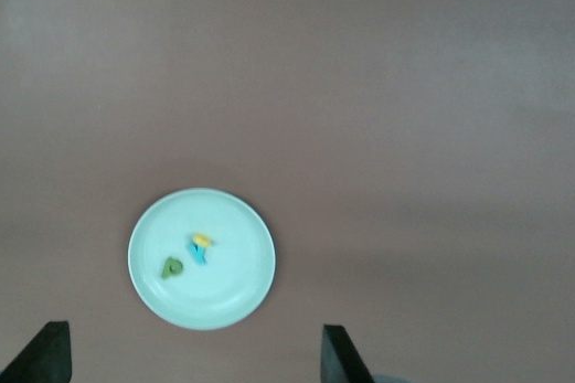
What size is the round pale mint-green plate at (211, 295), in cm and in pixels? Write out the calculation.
True span ≈ 19.8 cm
Opposite edges: (128, 259), (275, 259)
Apparent span = 275 - 128 = 147 px
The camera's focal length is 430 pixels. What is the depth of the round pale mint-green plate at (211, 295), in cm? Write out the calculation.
Distance = focal length × true span / apparent span = 430 × 19.8 / 147 = 57.9 cm
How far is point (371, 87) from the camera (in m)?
0.55
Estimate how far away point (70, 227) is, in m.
0.60
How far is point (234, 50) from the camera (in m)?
0.55
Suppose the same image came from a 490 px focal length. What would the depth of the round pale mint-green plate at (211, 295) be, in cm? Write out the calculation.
Distance = focal length × true span / apparent span = 490 × 19.8 / 147 = 66.0 cm
